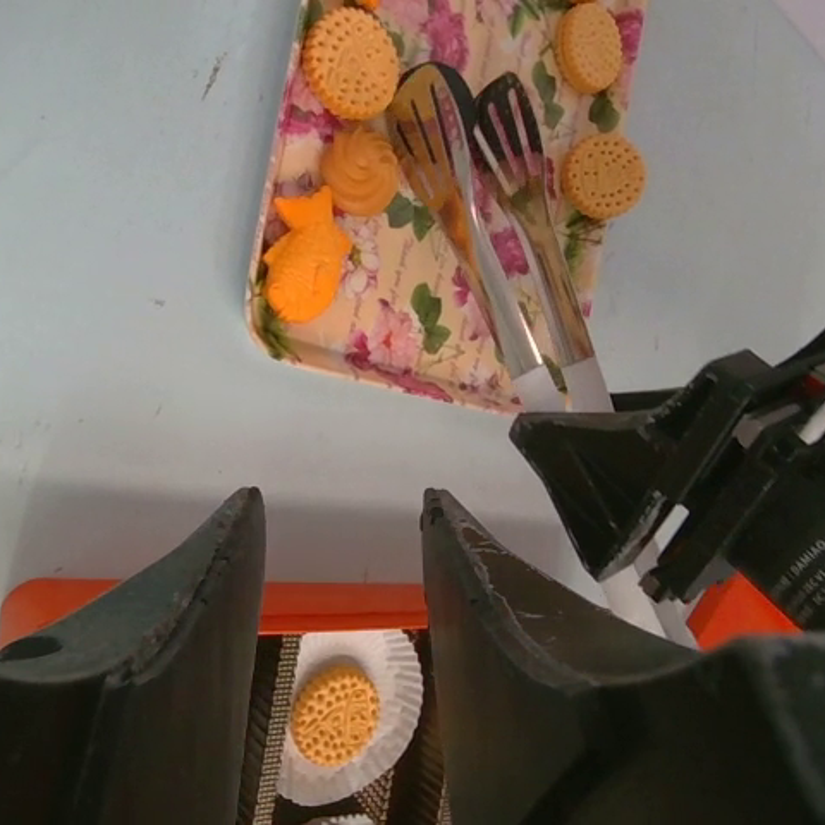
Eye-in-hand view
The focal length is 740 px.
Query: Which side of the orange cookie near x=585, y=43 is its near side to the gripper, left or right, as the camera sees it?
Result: Left.
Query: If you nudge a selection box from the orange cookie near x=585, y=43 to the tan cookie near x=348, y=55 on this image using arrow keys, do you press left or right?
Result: Left.
